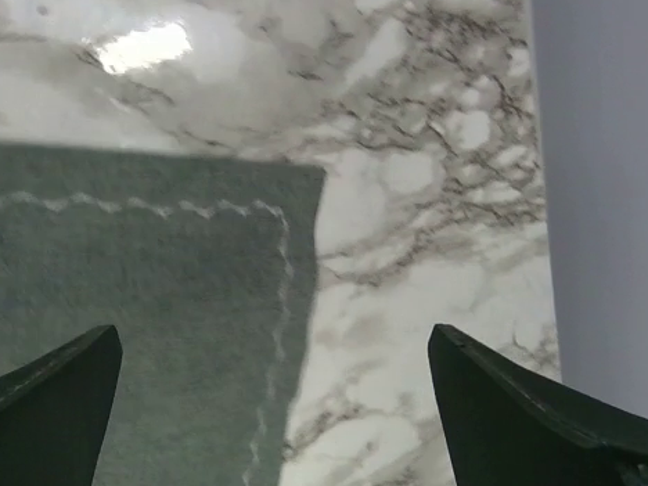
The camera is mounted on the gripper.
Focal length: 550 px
closer one (the spot at (82, 472), the spot at (244, 93)):
The spot at (82, 472).
the spot at (137, 352) camera range:
253 mm.
farther-by the spot at (245, 263) vs the spot at (2, 147):
57 mm.
depth of the spot at (202, 450):
284 mm.
